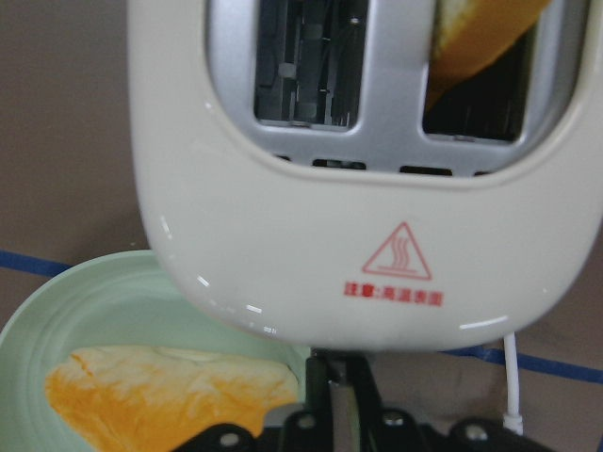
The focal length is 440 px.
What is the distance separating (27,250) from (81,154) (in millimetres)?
67

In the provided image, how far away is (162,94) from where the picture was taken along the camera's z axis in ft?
0.342

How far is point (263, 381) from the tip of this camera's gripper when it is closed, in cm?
9.9

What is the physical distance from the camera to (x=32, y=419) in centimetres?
26.5

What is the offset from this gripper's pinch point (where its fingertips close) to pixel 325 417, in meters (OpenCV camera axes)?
(-0.006, -0.007, -0.044)

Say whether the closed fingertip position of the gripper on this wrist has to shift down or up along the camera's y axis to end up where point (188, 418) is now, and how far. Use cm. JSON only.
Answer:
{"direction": "down", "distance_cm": 4.4}

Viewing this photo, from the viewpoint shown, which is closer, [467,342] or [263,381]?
[467,342]

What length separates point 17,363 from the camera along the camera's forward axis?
0.256m

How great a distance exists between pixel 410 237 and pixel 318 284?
25 millimetres

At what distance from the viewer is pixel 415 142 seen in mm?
108

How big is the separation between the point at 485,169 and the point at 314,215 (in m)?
0.045

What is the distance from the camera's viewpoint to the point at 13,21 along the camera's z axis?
9.43 inches

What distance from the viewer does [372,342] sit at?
114 mm

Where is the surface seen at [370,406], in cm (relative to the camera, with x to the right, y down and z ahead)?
(1.9, 5.1, 12.3)

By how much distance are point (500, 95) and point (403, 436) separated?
9.1 centimetres

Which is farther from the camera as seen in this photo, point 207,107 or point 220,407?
point 220,407

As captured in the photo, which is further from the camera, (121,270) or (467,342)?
(121,270)

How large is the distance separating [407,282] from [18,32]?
256mm

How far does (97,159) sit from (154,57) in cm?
17.2

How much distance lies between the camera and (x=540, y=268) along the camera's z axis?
11.3cm

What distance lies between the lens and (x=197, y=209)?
0.108 metres

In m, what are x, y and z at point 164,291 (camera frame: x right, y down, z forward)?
(-0.082, 0.039, 0.259)

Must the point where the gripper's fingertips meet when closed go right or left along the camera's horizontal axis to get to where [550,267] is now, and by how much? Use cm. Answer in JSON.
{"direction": "right", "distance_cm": 5.2}

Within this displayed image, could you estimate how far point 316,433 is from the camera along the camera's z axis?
10.8 centimetres

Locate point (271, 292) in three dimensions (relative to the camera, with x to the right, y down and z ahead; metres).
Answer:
(-0.008, 0.017, 0.111)
